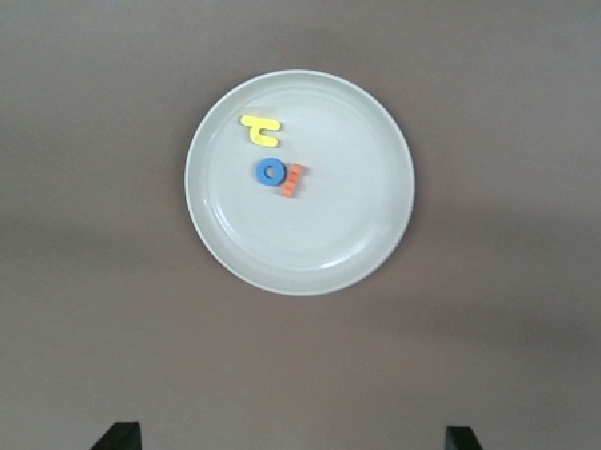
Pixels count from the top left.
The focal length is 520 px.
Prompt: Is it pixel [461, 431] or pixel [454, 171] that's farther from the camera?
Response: pixel [454, 171]

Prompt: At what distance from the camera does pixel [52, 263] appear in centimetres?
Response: 51.6 cm

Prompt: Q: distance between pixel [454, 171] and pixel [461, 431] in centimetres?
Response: 35.4 cm

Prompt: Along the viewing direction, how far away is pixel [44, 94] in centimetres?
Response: 47.4 cm

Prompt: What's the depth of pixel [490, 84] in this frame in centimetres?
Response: 44.0 cm

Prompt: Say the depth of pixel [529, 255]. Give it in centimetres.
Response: 47.4 cm

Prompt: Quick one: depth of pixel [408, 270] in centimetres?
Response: 48.8 cm

